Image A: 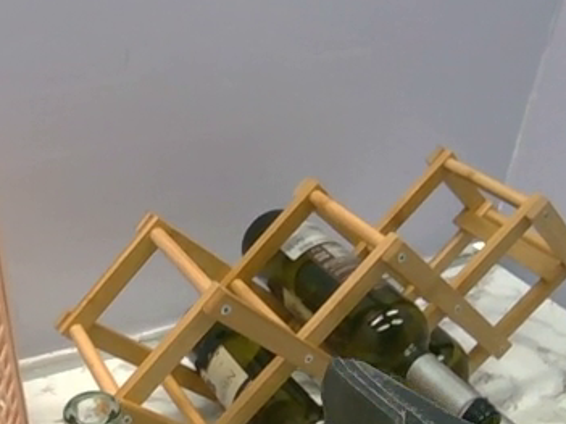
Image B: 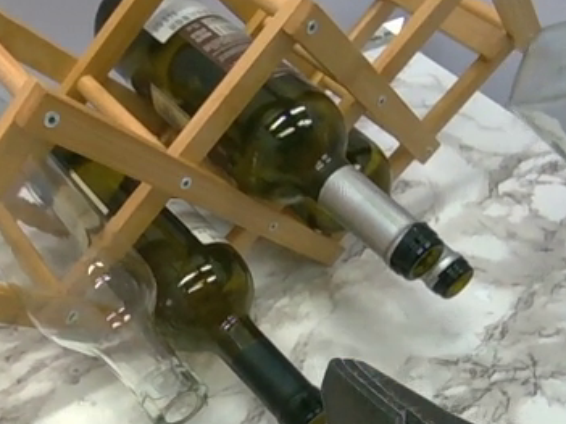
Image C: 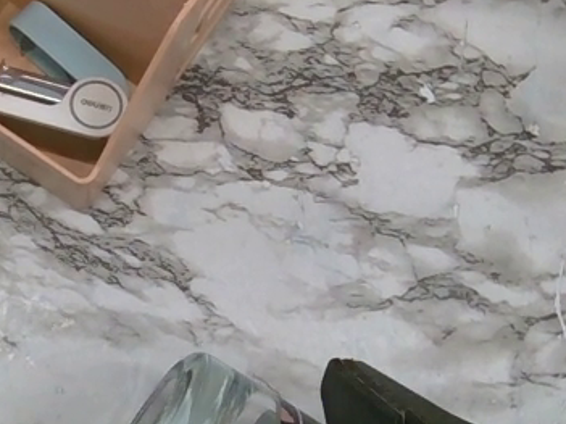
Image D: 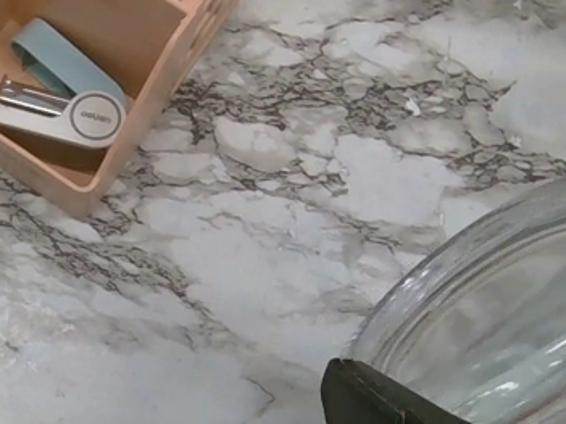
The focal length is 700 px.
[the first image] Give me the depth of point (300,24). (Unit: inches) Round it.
29 inches
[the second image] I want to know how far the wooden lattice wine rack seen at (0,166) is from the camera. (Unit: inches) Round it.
12 inches
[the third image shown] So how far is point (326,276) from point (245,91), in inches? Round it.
4 inches
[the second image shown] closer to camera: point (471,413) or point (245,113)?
point (245,113)
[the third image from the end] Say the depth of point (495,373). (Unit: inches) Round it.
21 inches
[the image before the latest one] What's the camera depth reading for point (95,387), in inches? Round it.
11 inches
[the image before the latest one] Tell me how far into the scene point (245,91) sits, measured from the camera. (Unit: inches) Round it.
13 inches
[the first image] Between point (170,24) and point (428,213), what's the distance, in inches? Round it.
18 inches
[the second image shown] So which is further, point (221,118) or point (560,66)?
point (560,66)
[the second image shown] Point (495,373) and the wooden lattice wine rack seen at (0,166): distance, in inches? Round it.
15 inches
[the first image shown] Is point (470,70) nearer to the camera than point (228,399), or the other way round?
point (228,399)
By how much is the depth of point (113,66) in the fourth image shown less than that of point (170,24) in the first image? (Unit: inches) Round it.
14 inches
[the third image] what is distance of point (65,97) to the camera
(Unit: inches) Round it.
11 inches
